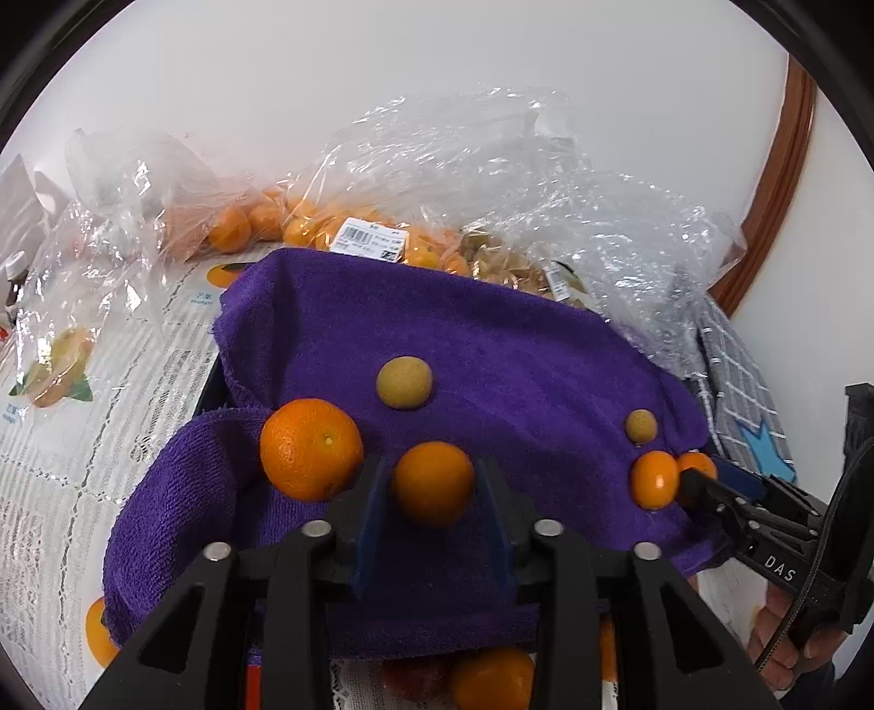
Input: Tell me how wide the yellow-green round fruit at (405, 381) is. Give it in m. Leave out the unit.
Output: 0.028
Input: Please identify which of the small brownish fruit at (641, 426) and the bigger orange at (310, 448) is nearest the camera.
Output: bigger orange
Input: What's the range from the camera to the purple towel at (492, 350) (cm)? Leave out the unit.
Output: 23.2
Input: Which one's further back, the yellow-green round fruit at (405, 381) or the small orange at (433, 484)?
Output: yellow-green round fruit
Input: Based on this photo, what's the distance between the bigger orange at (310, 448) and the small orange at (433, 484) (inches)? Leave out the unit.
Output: 1.7
